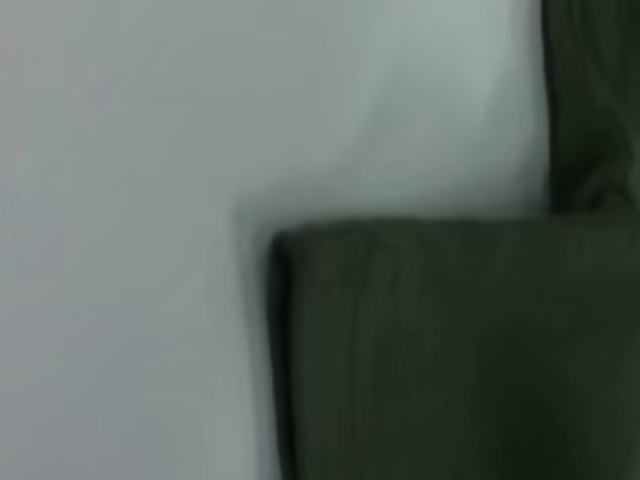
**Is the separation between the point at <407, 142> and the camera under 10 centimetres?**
Nope

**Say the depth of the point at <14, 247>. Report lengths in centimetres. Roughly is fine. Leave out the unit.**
15

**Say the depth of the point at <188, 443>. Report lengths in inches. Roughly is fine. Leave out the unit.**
6

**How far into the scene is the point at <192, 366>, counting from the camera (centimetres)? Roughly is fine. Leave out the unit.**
17

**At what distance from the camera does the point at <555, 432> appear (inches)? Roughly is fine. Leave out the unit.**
9

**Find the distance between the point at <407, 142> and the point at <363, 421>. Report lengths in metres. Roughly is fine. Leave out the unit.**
0.05

